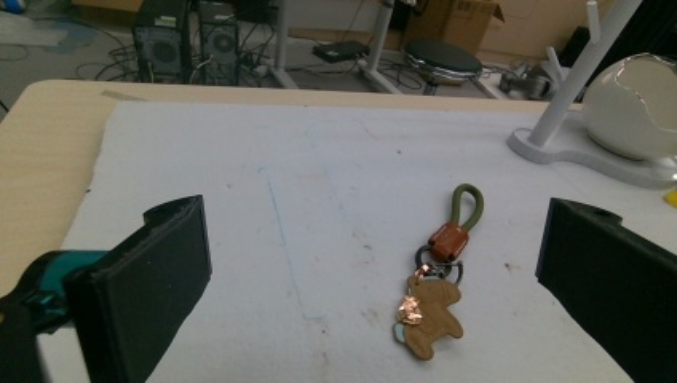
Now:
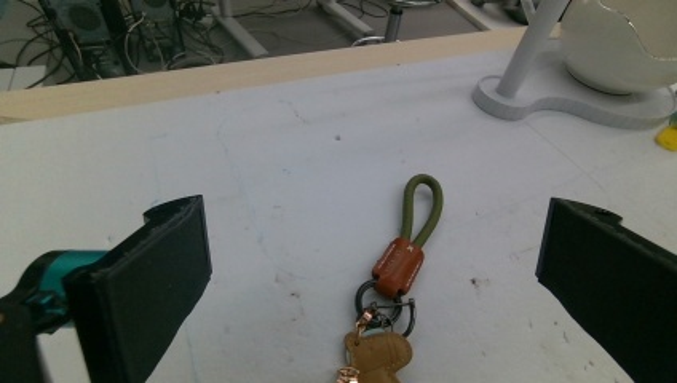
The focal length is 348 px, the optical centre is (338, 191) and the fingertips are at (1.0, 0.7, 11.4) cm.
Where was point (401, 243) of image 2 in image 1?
[451, 225]
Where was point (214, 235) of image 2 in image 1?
[306, 198]
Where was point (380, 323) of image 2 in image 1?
[435, 274]
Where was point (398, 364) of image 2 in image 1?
[449, 301]
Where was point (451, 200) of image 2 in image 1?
[489, 208]
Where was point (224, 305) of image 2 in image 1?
[314, 244]
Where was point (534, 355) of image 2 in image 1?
[555, 323]
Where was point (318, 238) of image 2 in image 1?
[385, 214]
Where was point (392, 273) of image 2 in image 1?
[444, 243]
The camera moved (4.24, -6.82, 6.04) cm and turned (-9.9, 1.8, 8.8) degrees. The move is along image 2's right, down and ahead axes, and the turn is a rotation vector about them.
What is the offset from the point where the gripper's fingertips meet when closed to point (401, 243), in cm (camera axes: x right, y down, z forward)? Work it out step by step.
Match in image 1: (451, 225)
Lens distortion: small
Without the rotation = (451, 225) rotated by (9.9, -1.8, -8.8) degrees = (439, 148)
Disparity in y = 148 - 243 = -95 px
Pixels from centre = 148 - 191 = -43 px
Depth = (focal length · move down - pixels from centre · move ahead) / disparity = (348 · (-6.82) - (-43) · 6.04) / (-95) = (-2373.36 - (-259.72)) / (-95) = -2113.64 / (-95) = 22.2 cm
Right of the camera = (x - centre x) · depth / focal length = (401 - 338) · 22.2 / 348 = 4.0 cm
Down from the camera = (y - centre y) · depth / focal length = (243 - 191) · 22.2 / 348 = 3.3 cm
Offset = (right, down, depth) - fingertips = (4.0, 3.3, 22.2) - (1.0, 0.7, 11.4) = (3.0, 2.6, 10.8) cm
Is that point where the fingertips would close? no
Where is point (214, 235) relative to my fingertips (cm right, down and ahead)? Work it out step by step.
Match in image 1: (306, 198)
Lens distortion: small
Without the rotation = (306, 198) rotated by (9.9, -1.8, -8.8) degrees = (291, 143)
Disparity in y = 143 - 235 = -92 px
Pixels from centre = 143 - 191 = -48 px
Depth = (focal length · move down - pixels from centre · move ahead) / disparity = (348 · (-6.82) - (-48) · 6.04) / (-92) = (-2373.36 - (-289.92)) / (-92) = -2083.44 / (-92) = 22.6 cm
Right of the camera = (x - centre x) · depth / focal length = (214 - 338) · 22.6 / 348 = -8.1 cm
Down from the camera = (y - centre y) · depth / focal length = (235 - 191) · 22.6 / 348 = 2.9 cm
Offset = (right, down, depth) - fingertips = (-8.1, 2.9, 22.6) - (1.0, 0.7, 11.4) = (-9.1, 2.2, 11.2) cm
Is that point where the fingertips would close? no
